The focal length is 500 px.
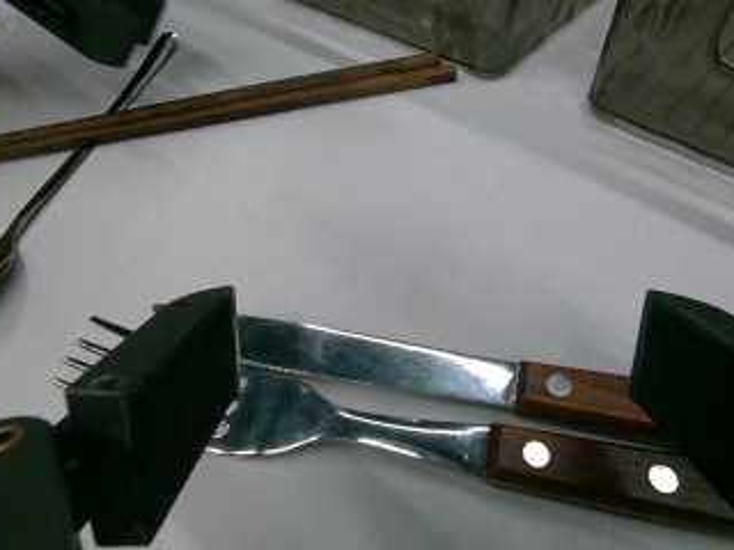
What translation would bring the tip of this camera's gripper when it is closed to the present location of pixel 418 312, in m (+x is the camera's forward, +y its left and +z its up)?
(0.034, -0.002, -0.005)

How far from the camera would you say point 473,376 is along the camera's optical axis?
12.9 centimetres

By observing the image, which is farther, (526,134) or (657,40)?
(526,134)

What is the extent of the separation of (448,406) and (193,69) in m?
0.198

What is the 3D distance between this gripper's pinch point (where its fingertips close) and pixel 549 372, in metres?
0.038

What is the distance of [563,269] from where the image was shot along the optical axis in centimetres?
15.0

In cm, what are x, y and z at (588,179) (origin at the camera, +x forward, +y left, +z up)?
(17.0, -7.7, 3.3)

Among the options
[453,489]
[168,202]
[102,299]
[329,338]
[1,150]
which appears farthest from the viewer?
[1,150]

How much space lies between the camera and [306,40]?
0.795ft

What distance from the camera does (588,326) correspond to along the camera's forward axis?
13.7 cm

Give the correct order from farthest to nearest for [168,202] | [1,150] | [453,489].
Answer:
1. [1,150]
2. [168,202]
3. [453,489]

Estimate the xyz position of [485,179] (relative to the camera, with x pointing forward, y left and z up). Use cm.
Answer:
(17.5, -4.2, 3.4)

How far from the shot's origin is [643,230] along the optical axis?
0.510ft

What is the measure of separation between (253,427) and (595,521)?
84 mm

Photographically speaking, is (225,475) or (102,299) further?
(102,299)

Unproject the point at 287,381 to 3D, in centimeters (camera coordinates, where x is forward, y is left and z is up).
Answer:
(13.3, 2.1, -2.8)

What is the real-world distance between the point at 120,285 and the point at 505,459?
0.128m

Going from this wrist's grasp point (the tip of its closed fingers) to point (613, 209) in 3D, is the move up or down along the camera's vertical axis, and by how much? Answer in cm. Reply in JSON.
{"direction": "up", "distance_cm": 2.8}

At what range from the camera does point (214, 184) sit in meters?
0.187

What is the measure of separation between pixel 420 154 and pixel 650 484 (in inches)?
5.05

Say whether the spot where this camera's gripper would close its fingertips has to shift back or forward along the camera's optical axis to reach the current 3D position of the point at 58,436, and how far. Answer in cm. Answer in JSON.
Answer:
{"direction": "back", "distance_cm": 5.4}

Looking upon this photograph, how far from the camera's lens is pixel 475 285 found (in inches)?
5.87

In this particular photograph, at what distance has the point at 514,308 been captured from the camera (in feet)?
0.470

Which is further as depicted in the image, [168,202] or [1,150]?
[1,150]

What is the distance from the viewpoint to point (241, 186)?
7.30 inches

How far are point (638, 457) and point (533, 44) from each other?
17.9 centimetres

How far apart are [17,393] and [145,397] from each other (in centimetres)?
11.2
